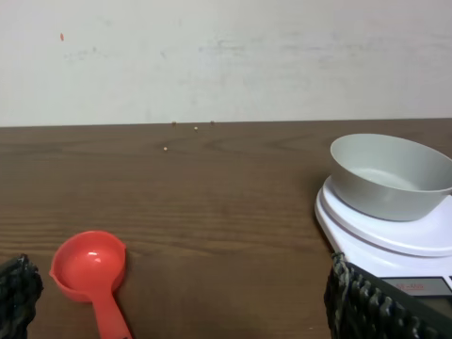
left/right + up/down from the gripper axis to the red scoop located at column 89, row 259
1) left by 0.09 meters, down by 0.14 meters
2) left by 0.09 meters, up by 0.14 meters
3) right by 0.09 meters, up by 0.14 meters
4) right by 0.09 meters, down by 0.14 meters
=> 1
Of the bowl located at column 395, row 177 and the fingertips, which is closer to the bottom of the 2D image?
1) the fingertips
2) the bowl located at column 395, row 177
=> 1
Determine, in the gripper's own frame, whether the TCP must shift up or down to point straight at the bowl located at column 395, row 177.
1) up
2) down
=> 2
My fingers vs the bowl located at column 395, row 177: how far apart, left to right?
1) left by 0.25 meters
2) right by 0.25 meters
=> 2
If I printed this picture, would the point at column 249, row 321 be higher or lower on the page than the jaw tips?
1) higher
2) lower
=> 2
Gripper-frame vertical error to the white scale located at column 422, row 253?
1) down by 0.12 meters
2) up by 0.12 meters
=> 1
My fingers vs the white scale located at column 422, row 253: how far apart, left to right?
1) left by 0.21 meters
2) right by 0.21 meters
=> 2
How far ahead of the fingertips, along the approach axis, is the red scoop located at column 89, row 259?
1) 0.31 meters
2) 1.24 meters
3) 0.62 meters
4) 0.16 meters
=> 4
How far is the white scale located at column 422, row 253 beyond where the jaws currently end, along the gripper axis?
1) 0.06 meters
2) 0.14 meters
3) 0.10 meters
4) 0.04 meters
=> 2
